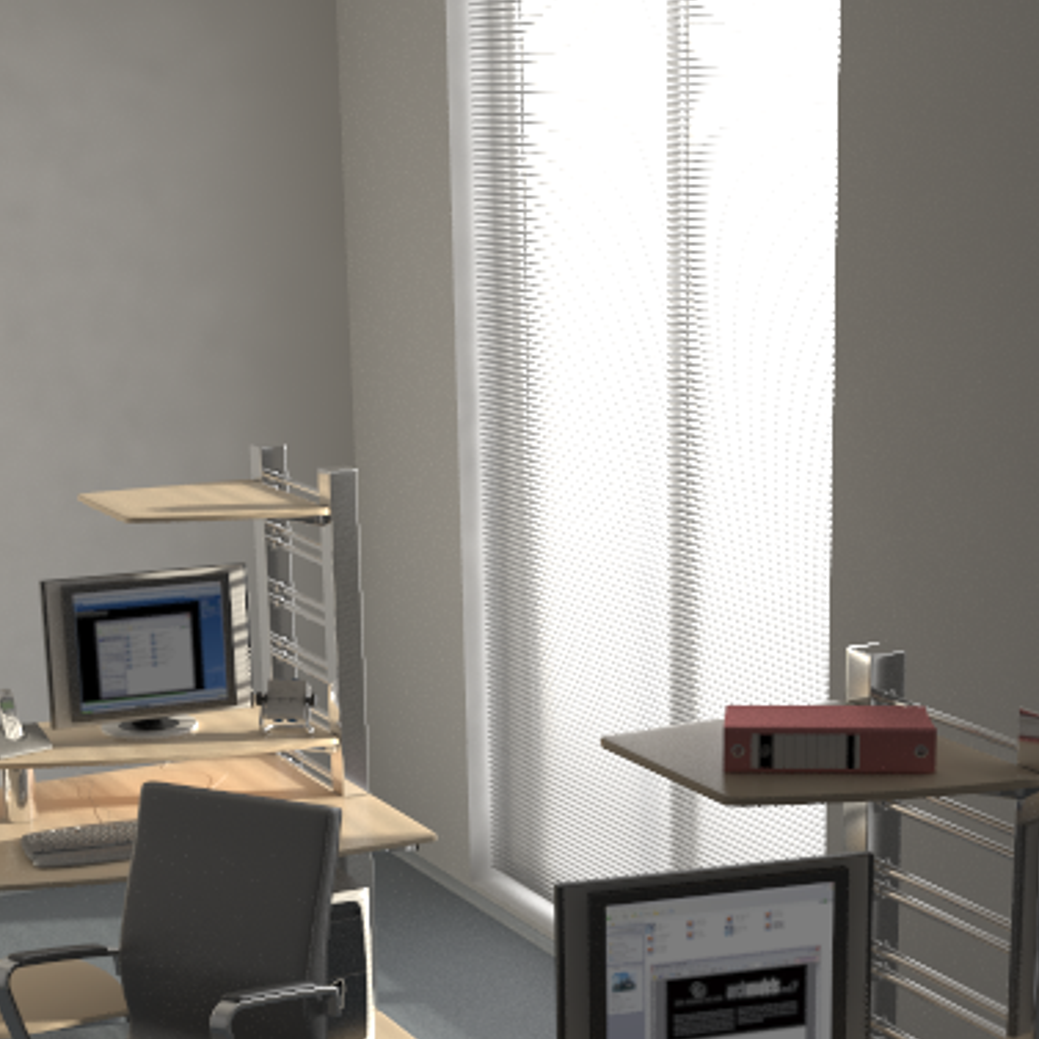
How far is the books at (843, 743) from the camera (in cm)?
381.2
